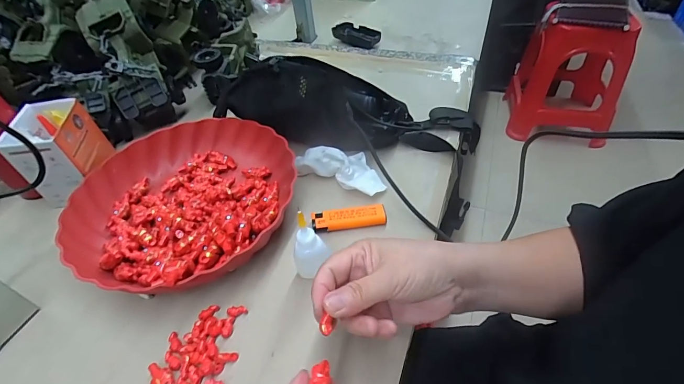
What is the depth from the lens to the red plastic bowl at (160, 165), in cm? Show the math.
Edges: (62, 264), (292, 150)
Physical span parallel to the image plane ≈ 29.6 cm
Span in the image = √((292 - 62)² + (264 - 150)²) = 257 px
Focal length ≈ 350 px
Distance from the camera = focal length · physical span / span in the image = 350 · 29.6 / 257 = 40.3 cm
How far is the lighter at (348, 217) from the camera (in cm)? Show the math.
Edges: (311, 223), (386, 213)
Physical span parallel to the image plane ≈ 8.2 cm
Span in the image = √((386 - 311)² + (223 - 213)²) = 76 px
Distance from the camera = focal length · physical span / span in the image = 350 · 8.2 / 76 = 37.8 cm
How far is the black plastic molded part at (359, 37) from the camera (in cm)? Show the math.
Edges: (331, 28), (380, 41)
Physical span parallel to the image plane ≈ 10.8 cm
Span in the image = √((380 - 331)² + (41 - 28)²) = 51 px
Distance from the camera = focal length · physical span / span in the image = 350 · 10.8 / 51 = 74.1 cm
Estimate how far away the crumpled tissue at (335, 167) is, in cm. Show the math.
Edges: (295, 160), (386, 185)
Physical span parallel to the image plane ≈ 11.6 cm
Span in the image = √((386 - 295)² + (185 - 160)²) = 94 px
Distance from the camera = focal length · physical span / span in the image = 350 · 11.6 / 94 = 43.2 cm
